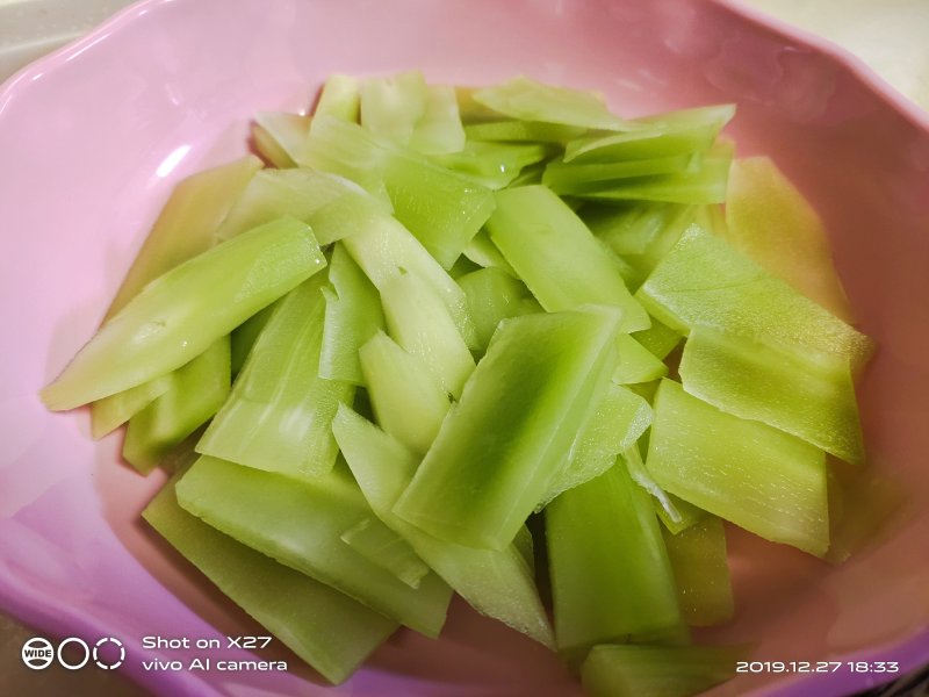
**Question:** how long the sliced green vegetable at x=187, y=311 in real life
I need it in mm. Just the number.
**Answer:** 62

